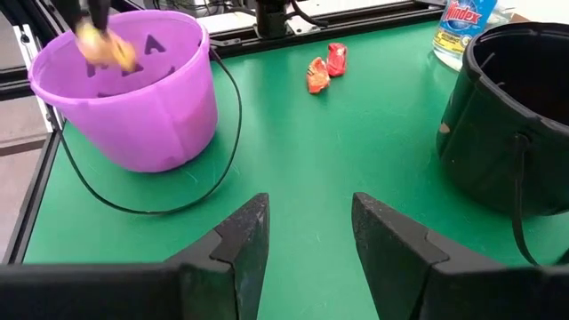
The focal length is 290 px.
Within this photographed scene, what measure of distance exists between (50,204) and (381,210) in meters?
0.397

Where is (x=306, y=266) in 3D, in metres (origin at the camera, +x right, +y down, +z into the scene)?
(0.022, 0.105, 0.281)

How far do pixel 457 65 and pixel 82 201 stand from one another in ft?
1.889

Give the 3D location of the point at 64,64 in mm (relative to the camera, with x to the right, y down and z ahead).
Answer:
(-245, -105, 319)

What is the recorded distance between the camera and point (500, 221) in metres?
0.302

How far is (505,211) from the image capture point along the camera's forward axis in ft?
0.956

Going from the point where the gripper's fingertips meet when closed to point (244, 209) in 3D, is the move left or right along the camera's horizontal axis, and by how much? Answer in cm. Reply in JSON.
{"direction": "left", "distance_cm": 2.2}

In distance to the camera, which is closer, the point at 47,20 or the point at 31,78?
the point at 31,78

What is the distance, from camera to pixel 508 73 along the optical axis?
0.331m

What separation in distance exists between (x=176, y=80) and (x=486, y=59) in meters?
0.327

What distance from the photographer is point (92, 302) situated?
0.117 feet

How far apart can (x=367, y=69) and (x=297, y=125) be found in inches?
7.11

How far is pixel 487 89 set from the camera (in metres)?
0.232

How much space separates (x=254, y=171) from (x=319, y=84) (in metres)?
0.177

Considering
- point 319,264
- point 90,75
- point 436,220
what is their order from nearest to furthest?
1. point 319,264
2. point 436,220
3. point 90,75

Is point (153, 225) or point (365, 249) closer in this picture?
point (365, 249)

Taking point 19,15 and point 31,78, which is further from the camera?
point 19,15

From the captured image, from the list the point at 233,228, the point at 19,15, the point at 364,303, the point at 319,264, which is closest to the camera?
the point at 233,228

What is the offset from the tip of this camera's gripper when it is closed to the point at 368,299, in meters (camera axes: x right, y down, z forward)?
(0.066, 0.109, 0.150)

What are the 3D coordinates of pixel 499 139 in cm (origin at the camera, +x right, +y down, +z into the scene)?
(18.1, -1.6, 24.1)

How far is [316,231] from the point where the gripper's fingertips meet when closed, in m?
0.205

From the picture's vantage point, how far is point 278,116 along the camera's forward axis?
0.422m

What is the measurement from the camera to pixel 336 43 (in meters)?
0.547

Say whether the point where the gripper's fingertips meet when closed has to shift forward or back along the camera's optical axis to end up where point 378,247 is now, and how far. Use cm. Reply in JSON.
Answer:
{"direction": "back", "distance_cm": 2.6}

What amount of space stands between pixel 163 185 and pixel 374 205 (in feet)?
1.026

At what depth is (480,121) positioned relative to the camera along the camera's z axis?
25.1 cm

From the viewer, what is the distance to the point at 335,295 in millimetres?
263
